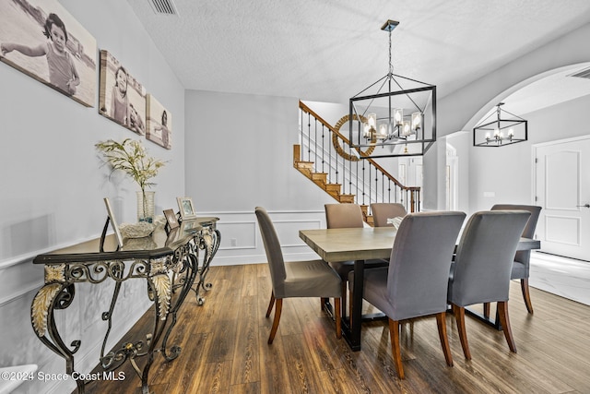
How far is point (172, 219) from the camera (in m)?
1.999
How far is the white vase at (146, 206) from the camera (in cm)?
188.1
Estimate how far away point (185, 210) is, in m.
2.787
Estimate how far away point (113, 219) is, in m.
1.270
